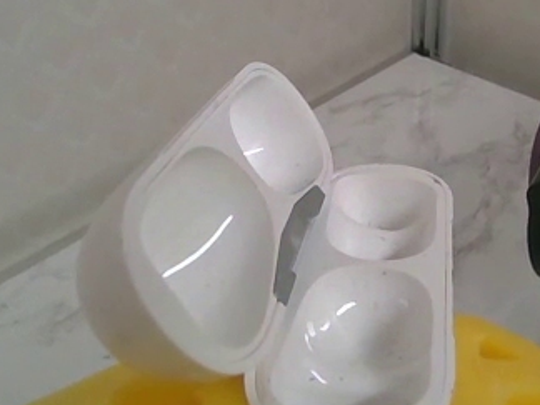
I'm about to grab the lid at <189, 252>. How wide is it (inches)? 0.9
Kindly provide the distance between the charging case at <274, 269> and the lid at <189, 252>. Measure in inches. 0.5
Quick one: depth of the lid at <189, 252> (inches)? 2.7
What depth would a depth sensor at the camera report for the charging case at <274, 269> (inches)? 3.1
